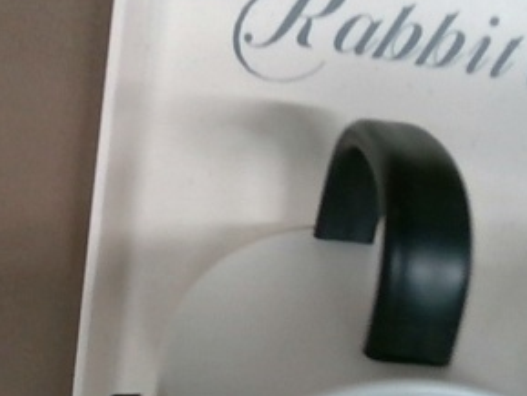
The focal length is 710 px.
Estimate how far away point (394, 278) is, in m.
0.123
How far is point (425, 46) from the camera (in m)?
0.179
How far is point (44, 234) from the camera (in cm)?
19.4
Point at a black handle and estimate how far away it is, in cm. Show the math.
Pixel: (391, 170)
Endpoints: (383, 361), (402, 124)
Size in the image = √((402 − 383)² + (361 − 124)²) = 238 px
Physical size ≈ 4.8 cm
Distance from the camera = focal length × physical size ÷ size in the image = 710 × 4.8 ÷ 238 = 14.3 cm
